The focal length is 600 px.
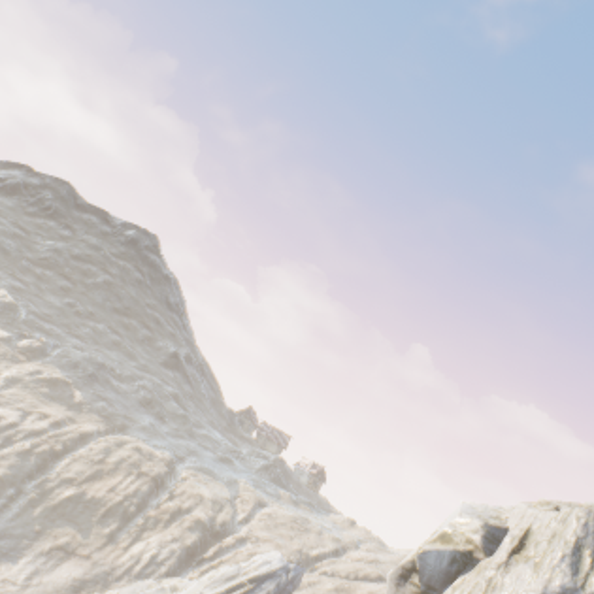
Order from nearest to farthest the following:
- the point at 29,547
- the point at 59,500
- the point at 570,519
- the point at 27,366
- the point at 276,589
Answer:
1. the point at 570,519
2. the point at 276,589
3. the point at 29,547
4. the point at 59,500
5. the point at 27,366

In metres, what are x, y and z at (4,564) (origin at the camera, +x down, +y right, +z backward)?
(18.92, -20.55, -46.76)

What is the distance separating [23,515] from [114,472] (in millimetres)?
11318

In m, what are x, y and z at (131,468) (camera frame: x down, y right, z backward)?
(17.06, -16.33, -64.21)

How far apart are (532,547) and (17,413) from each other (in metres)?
51.7

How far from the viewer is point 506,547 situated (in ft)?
101

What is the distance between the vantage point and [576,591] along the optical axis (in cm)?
2506

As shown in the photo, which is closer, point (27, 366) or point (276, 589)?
point (276, 589)

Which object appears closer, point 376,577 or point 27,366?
point 376,577

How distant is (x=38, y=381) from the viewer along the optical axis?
238ft

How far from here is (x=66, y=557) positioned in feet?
164

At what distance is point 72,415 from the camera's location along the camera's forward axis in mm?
70395

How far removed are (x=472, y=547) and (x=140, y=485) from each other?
37.9 meters

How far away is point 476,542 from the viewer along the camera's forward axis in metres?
33.7

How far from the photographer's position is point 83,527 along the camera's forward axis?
177 ft

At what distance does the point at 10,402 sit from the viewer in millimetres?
64849

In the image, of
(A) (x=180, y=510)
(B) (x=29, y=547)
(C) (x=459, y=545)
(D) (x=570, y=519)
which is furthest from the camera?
(A) (x=180, y=510)

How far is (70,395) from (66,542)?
25.8 meters

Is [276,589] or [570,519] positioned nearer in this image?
[570,519]

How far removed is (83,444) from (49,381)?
430 inches

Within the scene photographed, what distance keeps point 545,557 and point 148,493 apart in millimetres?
43706

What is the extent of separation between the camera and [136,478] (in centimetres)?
6324

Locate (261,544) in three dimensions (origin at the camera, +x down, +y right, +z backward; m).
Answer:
(24.01, -3.09, -61.72)
